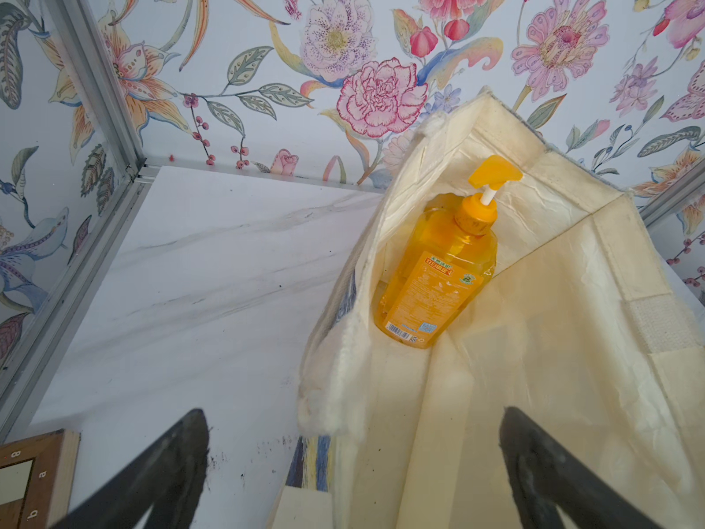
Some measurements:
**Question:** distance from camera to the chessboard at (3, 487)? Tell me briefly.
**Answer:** Somewhere near 24.2 centimetres.

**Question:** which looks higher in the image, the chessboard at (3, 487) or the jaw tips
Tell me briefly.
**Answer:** In the image, the jaw tips appear higher than the chessboard at (3, 487).

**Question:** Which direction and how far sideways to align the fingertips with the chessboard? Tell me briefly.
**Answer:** Estimate: 28.8 centimetres left.

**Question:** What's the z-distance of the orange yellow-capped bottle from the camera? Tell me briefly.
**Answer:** Close to 29.1 centimetres.

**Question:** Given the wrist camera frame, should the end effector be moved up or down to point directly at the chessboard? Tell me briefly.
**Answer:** Down.

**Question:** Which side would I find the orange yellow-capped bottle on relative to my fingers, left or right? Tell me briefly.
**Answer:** I'd say right.

